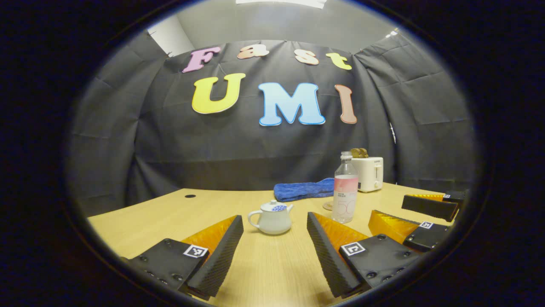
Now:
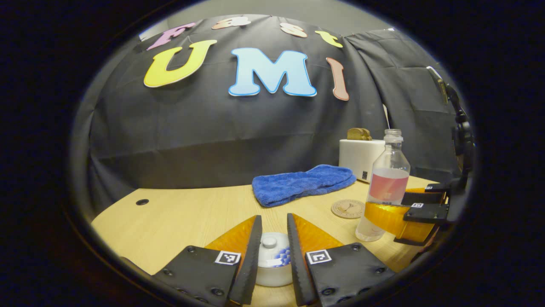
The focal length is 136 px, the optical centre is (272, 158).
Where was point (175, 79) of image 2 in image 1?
[220, 109]
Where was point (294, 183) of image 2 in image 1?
[302, 188]
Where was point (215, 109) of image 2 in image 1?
[250, 135]
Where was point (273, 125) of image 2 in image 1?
[291, 147]
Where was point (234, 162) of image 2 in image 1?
[262, 173]
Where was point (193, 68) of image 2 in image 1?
[232, 101]
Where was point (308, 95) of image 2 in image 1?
[318, 123]
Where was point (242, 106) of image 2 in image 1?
[269, 133]
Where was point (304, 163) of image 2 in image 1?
[314, 175]
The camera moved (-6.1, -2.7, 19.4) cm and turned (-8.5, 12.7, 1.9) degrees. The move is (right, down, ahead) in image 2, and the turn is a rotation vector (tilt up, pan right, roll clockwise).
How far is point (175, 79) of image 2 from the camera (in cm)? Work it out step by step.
In image 1: (220, 109)
Lens distortion: too large to triangulate
Depth by eye ≈ 35.9 cm
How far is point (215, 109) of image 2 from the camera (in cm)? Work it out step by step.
In image 1: (250, 135)
Lens distortion: too large to triangulate
Depth by eye ≈ 45.0 cm
